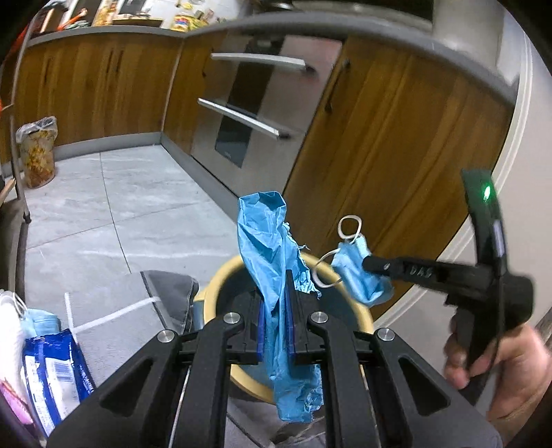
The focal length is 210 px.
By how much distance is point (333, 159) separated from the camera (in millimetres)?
479

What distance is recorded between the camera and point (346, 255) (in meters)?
0.245

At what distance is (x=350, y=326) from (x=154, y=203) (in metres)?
0.789

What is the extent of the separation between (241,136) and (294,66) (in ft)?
1.020

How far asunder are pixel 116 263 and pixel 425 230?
78.8 cm

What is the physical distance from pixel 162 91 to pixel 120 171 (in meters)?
0.568

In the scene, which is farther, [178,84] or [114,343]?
[178,84]

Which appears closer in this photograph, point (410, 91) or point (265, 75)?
point (410, 91)

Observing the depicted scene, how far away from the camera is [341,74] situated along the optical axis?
0.395 meters

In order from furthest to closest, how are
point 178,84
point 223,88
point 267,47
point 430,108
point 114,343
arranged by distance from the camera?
point 178,84 > point 223,88 > point 267,47 > point 430,108 > point 114,343

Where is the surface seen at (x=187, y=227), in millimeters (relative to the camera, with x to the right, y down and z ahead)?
(-305, 6, 711)

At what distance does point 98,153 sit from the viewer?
2.927 ft

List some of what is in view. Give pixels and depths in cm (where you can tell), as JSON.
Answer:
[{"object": "crumpled blue plastic wrapper", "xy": [273, 248], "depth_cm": 12.9}, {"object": "oven", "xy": [242, 114], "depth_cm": 64.5}, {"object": "lined waste basket", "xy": [36, 152]}, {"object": "grey cloth", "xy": [173, 293], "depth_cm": 31.2}, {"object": "blue snack packet", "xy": [55, 372]}, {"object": "round bin", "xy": [216, 286], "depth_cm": 26.1}]

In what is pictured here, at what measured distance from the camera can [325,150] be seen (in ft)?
1.601

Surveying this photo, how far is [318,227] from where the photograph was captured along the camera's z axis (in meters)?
0.557

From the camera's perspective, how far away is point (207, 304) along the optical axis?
0.236m

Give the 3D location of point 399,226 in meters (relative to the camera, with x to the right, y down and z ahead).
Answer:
(0.276, 0.002, 0.407)

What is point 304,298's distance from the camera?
9.9 cm
